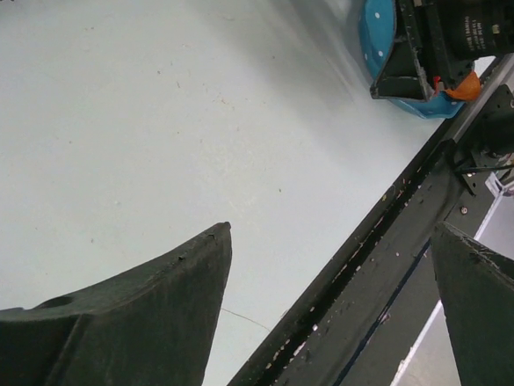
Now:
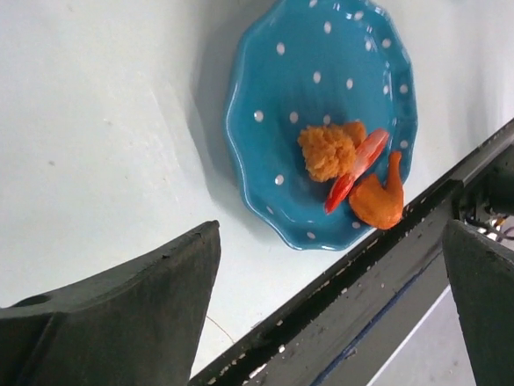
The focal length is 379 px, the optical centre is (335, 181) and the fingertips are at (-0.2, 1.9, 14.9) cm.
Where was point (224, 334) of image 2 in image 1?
[259, 326]
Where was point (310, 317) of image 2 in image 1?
[333, 297]
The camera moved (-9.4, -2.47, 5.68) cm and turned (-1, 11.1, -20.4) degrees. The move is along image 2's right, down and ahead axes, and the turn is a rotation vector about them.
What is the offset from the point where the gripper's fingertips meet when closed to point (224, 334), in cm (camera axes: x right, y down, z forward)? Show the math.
Match in image 1: (259, 326)
Lens distortion: small
With the camera's turn undone = (259, 326) rotated by (1, -11.1, 20.4) degrees = (131, 278)
Disparity in x = 131 - 224 = -93 px
Pixels from centre = 131 - 335 = -204 px
Depth = (focal length * move right - pixels from centre * move ahead) / disparity = (379 * (-9.4) - (-204) * 5.68) / (-93) = (-3562.6 - (-1158.72)) / (-93) = -2403.88 / (-93) = 25.8 cm
Right of the camera = (x - centre x) * depth / focal length = (224 - 335) * 25.8 / 379 = -7.6 cm
Down from the camera = (y - centre y) * depth / focal length = (334 - 181) * 25.8 / 379 = 10.4 cm
From the fingertips = (right, down, depth) - fingertips = (-7.6, 10.4, 25.8) - (-0.2, 1.9, 14.9) = (-7.4, 8.5, 10.9) cm
Between the fingers? no
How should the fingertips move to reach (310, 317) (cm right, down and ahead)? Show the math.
Match in image 1: (333, 297)
Lens distortion: small
With the camera's turn undone = (333, 297) rotated by (1, -11.1, 20.4) degrees = (220, 272)
Disparity in x = 220 - 310 = -90 px
Pixels from centre = 220 - 335 = -115 px
Depth = (focal length * move right - pixels from centre * move ahead) / disparity = (379 * (-9.4) - (-115) * 5.68) / (-90) = (-3562.6 - (-653.2)) / (-90) = -2909.4 / (-90) = 32.3 cm
Right of the camera = (x - centre x) * depth / focal length = (310 - 335) * 32.3 / 379 = -2.1 cm
Down from the camera = (y - centre y) * depth / focal length = (317 - 181) * 32.3 / 379 = 11.6 cm
From the fingertips = (right, down, depth) - fingertips = (-2.1, 11.6, 32.3) - (-0.2, 1.9, 14.9) = (-1.9, 9.7, 17.4) cm
Between the fingers? no
